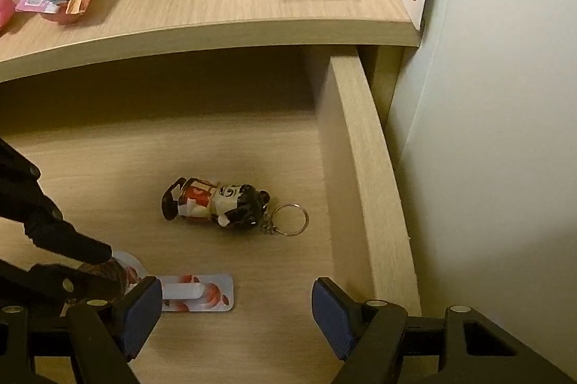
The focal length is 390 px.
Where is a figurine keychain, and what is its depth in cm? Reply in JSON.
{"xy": [238, 206], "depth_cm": 24.1}
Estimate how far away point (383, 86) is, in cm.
24.0
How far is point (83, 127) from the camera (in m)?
0.336
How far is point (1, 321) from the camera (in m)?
0.074
